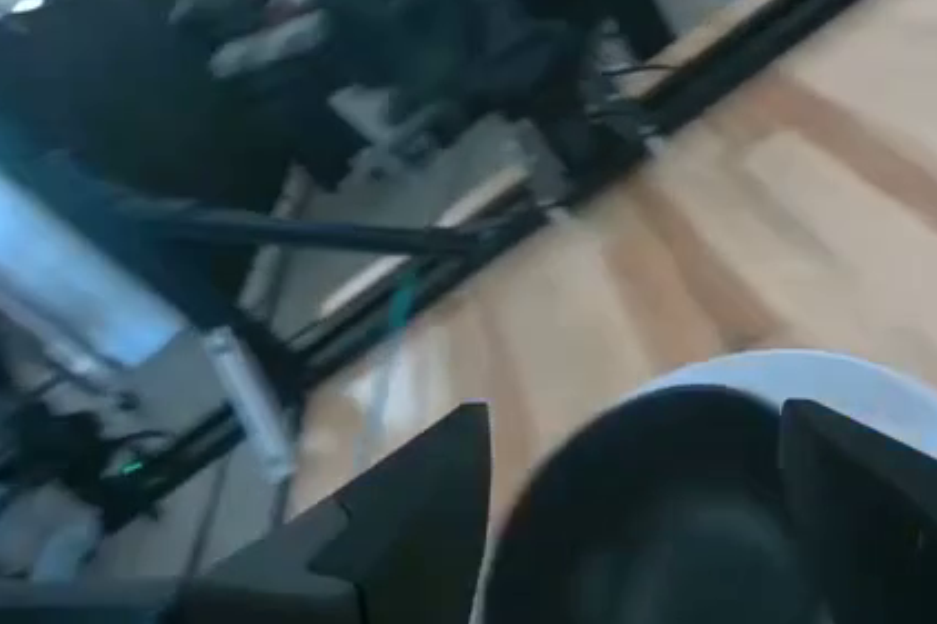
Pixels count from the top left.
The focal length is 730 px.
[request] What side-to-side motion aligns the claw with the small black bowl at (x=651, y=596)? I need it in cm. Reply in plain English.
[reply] In the left-right direction, the small black bowl is displaced from the claw by 2.6 cm to the right.
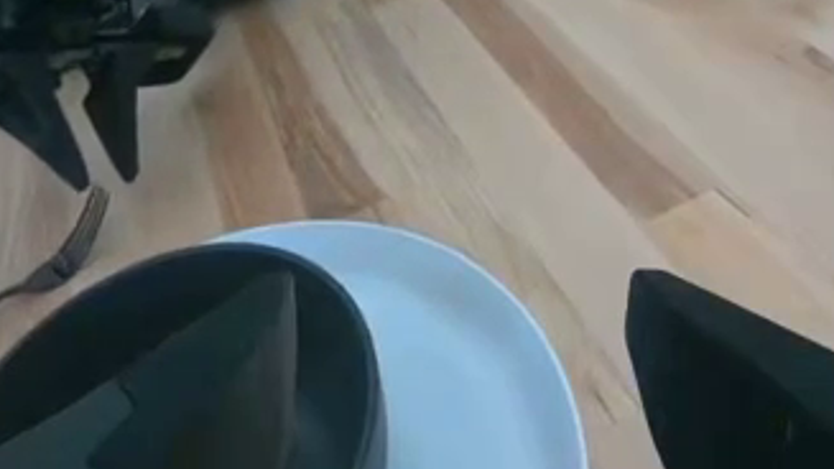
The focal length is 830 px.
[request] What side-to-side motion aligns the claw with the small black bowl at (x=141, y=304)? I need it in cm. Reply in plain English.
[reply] In the left-right direction, the small black bowl is displaced from the claw by 10.1 cm to the left.
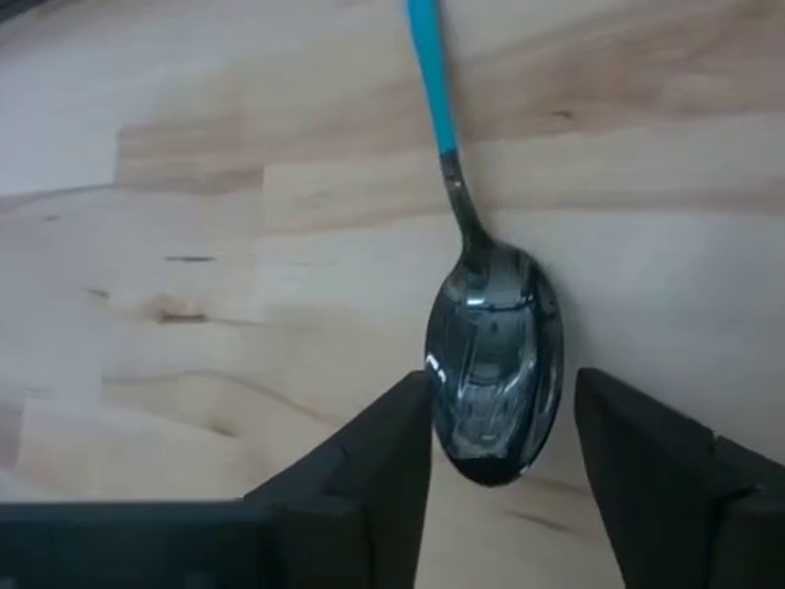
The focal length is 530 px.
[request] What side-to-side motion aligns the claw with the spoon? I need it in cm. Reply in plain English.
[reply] In the left-right direction, the spoon is displaced from the claw by 0.2 cm to the left.
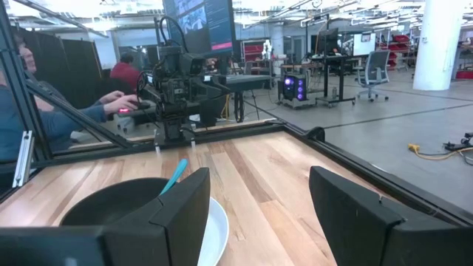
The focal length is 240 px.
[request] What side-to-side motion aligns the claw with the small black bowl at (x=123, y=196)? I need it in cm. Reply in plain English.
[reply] In the left-right direction, the small black bowl is displaced from the claw by 18.3 cm to the left.
